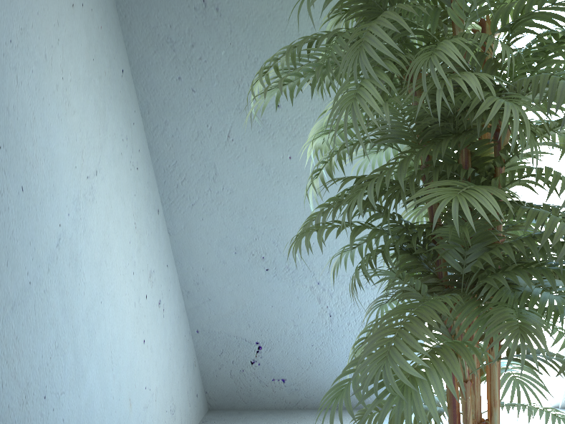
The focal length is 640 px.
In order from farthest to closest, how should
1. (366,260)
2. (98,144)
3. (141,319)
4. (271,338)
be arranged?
(271,338) → (141,319) → (98,144) → (366,260)

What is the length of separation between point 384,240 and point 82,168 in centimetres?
90

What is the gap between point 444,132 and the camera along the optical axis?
4.71 feet

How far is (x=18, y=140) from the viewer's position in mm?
1493

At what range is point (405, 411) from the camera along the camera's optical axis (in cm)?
106

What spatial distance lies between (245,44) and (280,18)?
16 cm

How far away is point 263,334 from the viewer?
3060 mm

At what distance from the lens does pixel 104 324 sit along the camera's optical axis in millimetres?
1993

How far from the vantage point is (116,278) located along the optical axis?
2103mm

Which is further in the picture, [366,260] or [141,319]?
[141,319]

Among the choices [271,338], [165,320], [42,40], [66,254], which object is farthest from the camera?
[271,338]

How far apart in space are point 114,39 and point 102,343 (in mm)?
1004

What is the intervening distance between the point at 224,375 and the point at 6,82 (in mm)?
2153

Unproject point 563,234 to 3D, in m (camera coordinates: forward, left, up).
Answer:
(1.09, -0.49, -0.04)

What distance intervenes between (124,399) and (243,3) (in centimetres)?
139

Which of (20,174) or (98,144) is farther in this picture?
(98,144)

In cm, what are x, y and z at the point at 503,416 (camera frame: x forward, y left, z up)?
(313, -110, -101)

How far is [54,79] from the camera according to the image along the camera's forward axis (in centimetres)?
169

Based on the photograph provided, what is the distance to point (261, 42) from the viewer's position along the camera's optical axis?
7.27 feet

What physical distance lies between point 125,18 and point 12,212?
39.3 inches

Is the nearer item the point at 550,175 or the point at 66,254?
the point at 550,175

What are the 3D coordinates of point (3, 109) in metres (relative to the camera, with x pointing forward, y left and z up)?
(1.43, 0.62, 0.23)

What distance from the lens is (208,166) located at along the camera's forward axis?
2526 mm
